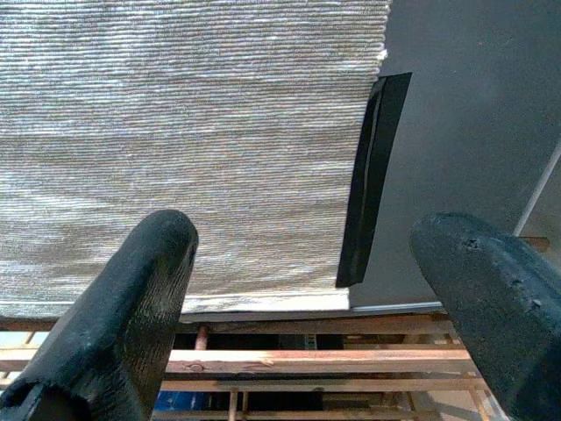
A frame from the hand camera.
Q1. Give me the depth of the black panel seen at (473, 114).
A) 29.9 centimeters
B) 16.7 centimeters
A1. B) 16.7 centimeters

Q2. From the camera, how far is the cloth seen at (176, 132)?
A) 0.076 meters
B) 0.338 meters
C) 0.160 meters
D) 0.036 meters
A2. C) 0.160 meters

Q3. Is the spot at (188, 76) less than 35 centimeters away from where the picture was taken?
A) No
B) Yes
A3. B) Yes

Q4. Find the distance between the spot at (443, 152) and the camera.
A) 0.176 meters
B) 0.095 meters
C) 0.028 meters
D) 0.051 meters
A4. A) 0.176 meters

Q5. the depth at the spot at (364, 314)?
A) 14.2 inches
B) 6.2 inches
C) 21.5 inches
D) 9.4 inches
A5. D) 9.4 inches

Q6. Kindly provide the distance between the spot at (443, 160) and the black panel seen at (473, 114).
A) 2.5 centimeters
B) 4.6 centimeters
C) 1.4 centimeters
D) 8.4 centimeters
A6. A) 2.5 centimeters

